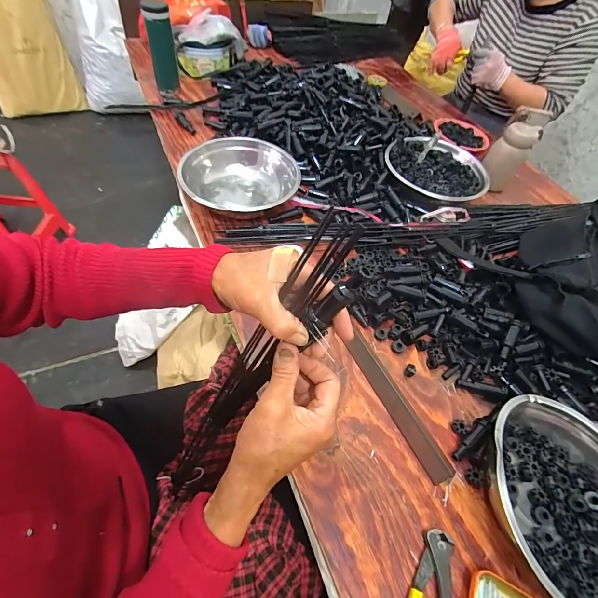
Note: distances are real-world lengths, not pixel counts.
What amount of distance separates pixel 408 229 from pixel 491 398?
32.3cm

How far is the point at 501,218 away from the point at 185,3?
1.115 metres

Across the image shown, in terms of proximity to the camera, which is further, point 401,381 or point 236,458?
point 401,381

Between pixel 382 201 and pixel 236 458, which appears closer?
pixel 236 458

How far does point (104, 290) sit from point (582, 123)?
6.964 feet

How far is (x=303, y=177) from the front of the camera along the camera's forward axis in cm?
72.6

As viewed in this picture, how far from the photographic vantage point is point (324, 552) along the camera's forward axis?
357mm

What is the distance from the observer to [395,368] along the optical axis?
492mm

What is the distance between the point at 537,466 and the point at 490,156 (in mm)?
685

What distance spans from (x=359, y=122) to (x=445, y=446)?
74.9 centimetres

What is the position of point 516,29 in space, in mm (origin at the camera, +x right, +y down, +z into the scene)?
(692, -858, 1057)

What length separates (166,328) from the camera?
41.30 inches

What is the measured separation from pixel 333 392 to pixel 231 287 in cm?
12.8

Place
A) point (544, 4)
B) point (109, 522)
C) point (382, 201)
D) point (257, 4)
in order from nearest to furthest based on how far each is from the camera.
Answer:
point (109, 522), point (382, 201), point (544, 4), point (257, 4)

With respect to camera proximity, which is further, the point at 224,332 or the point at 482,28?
the point at 482,28

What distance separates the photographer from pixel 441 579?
13.67 inches

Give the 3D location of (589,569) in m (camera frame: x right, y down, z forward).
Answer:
(0.314, 0.293, 0.359)

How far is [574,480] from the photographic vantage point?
418mm

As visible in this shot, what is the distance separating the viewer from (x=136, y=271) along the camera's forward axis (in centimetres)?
32.4

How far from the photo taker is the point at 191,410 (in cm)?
55.1

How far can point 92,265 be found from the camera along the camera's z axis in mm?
331

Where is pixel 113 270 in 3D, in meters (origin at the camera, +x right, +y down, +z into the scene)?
(-0.184, -0.028, 0.328)

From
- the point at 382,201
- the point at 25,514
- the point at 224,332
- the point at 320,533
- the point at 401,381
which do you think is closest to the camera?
the point at 25,514
